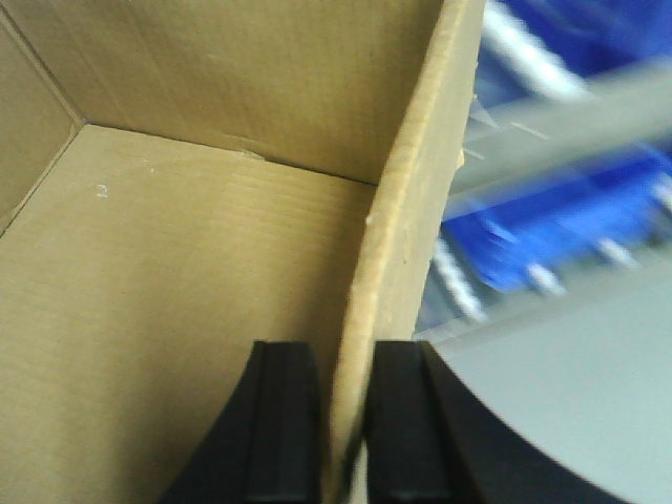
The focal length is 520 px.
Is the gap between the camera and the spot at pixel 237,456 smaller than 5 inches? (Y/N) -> Y
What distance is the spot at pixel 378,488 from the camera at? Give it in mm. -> ~71 millimeters
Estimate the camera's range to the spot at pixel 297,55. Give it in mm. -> ~267 millimeters
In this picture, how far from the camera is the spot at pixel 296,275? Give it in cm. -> ~31.0 centimeters
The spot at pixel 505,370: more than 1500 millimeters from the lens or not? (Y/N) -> N
